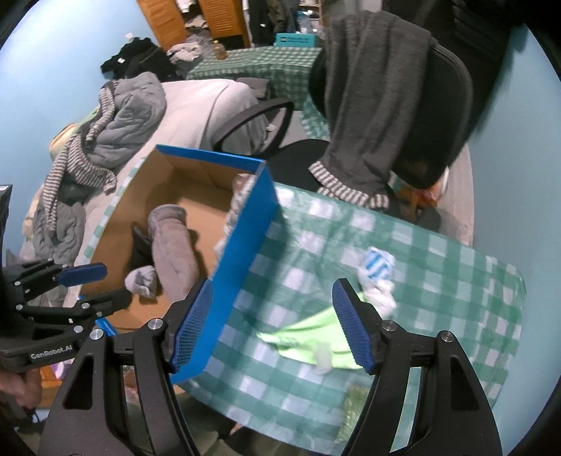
Prompt: Could you tell me how far apart the green rag seen at (316, 337) and the checked tablecloth seen at (438, 288) really are? [millimetres] A rough figure will do. Just the number.
Response: 206

Prompt: Along the viewing direction, how far away is the green rag seen at (316, 337)? [millimetres] A rough figure will do. Just the number.
Response: 266

Prompt: How much distance separates the camera from the checked tablecloth seen at (438, 288)? [millimetres] A rough figure will do. Just the number.
Response: 251

Prompt: I want to know how far the surface at (240, 228) is from the camera. [millimetres] A rough figure will do. Just the number.
Response: 244

